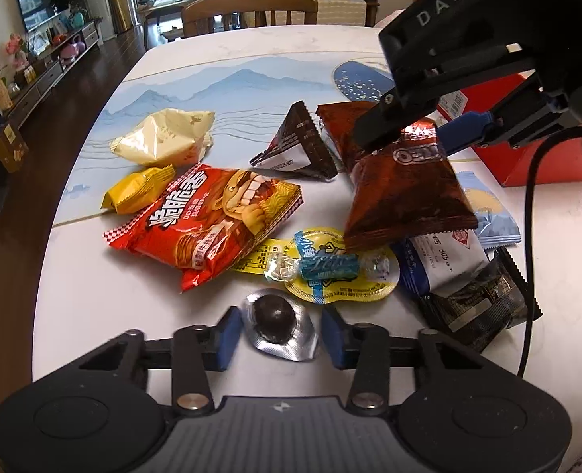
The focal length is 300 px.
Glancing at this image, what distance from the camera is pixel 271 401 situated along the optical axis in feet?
0.197

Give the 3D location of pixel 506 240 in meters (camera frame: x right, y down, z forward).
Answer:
(0.171, 0.002, 0.193)

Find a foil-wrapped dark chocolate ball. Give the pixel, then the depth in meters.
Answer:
[278,323], 0.156 meters

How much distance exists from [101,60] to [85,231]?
3692mm

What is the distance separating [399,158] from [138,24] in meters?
4.977

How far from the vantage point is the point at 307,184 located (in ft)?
0.770

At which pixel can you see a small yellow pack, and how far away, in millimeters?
[138, 189], 189 millimeters

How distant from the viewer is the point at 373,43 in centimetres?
46.9

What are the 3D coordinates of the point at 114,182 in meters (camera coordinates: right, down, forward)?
(-0.161, -0.051, 0.236)

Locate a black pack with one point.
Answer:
(479, 302)

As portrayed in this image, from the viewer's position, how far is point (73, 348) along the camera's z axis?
0.148 metres

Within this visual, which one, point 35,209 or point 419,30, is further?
point 35,209

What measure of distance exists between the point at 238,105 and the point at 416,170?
0.786ft

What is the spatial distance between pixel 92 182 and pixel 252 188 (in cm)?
17.9

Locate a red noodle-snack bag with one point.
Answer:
(204, 219)

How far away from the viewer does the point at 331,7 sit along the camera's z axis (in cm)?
152.2

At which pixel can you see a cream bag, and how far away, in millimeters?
[164, 135], 207 millimeters

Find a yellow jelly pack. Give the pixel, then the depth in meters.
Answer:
(337,291), 0.166 meters

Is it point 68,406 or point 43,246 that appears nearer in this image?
point 68,406

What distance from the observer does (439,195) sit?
13.2 cm

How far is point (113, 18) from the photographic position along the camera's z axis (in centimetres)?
290.7

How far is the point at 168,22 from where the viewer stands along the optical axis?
290.6cm

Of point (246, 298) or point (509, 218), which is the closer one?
point (246, 298)
